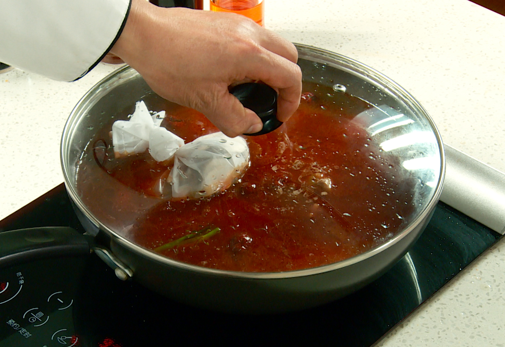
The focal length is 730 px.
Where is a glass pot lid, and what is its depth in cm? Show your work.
Pixel: (364, 153)
Opposite edges: (61, 153), (443, 150)
Size in the image = sqrt((443 - 61)**2 + (153 - 150)**2) = 382 px
Actual size ~ 33.5 cm
Depth = focal length * actual size / size in the image = 730 * 33.5 / 382 = 64.0 cm
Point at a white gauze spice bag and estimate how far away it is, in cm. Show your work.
Pixel: (207, 165)
Opposite edges: (171, 184), (247, 144)
Size in the image = sqrt((247 - 171)**2 + (184 - 144)**2) = 86 px
Actual size ~ 7.2 cm
Depth = focal length * actual size / size in the image = 730 * 7.2 / 86 = 61.1 cm
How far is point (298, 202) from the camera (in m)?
0.603
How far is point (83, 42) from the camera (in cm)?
53.9
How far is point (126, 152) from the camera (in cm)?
63.6
